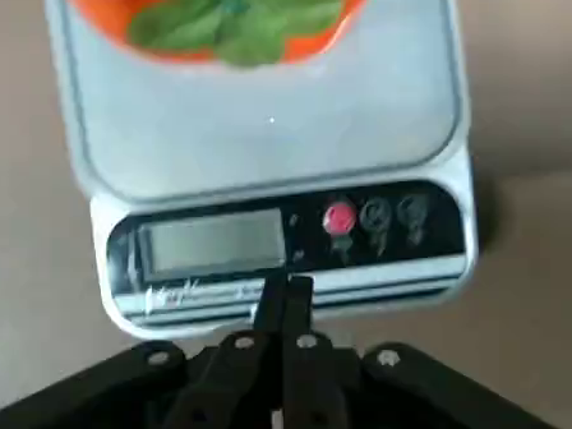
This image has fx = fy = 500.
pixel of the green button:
not in view
the red button breadth:
1.3 centimetres
